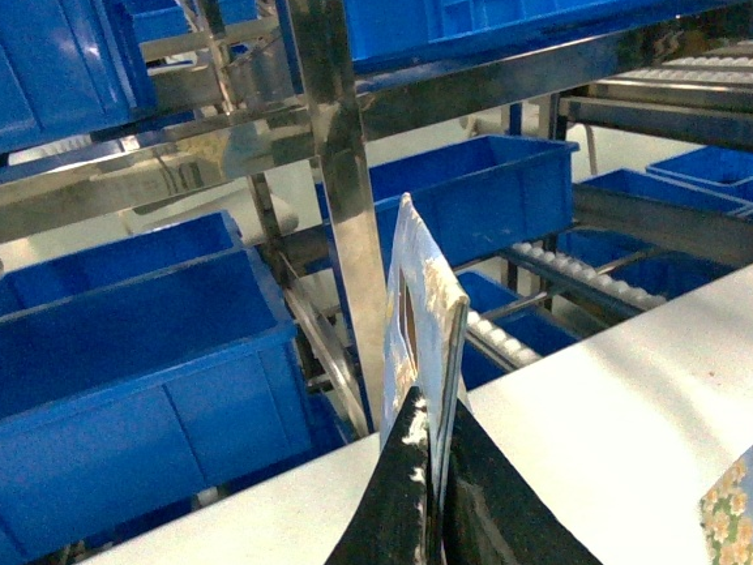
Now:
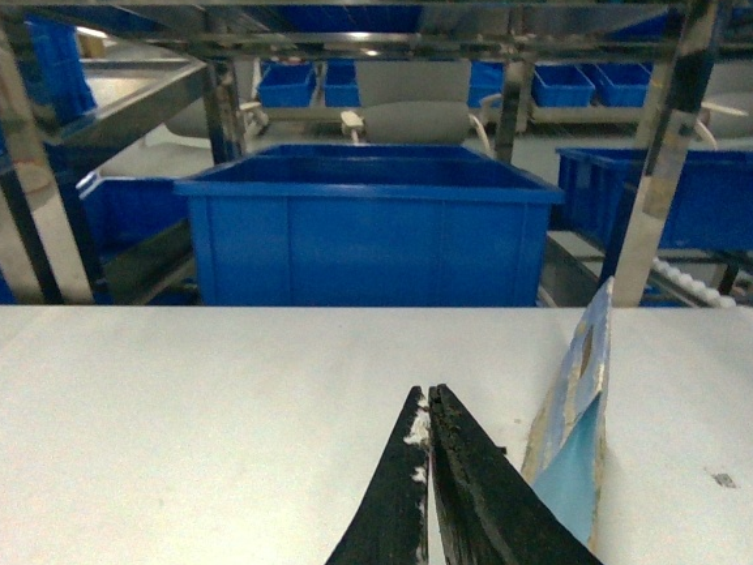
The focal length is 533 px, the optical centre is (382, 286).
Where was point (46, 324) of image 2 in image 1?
out of view
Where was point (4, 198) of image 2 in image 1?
out of view
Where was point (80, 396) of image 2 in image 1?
out of view
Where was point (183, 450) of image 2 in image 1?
out of view
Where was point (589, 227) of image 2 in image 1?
hidden
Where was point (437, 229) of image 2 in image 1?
[169, 410]
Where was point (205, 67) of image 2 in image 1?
out of view
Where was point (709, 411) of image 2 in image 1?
hidden
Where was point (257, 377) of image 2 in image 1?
out of view
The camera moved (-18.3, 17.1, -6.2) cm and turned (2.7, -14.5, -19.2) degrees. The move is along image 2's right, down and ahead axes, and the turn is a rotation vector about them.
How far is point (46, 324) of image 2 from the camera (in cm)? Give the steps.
Match in image 1: out of view, so can't triangulate
Depth ≈ 59.0 cm
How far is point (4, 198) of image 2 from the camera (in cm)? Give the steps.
Match in image 1: out of view, so can't triangulate
Depth ≈ 57.1 cm
